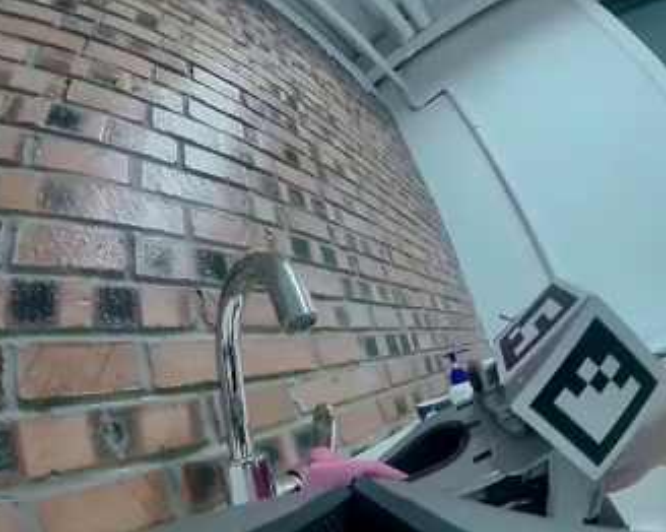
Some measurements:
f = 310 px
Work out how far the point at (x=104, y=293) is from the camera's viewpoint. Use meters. 0.267 m
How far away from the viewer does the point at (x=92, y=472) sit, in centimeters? 18.0 cm
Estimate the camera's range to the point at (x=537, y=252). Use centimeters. 127.7 cm
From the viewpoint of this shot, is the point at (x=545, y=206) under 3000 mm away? yes
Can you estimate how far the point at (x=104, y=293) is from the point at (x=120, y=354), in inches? 2.5 in
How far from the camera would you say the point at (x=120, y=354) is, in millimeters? 251 mm
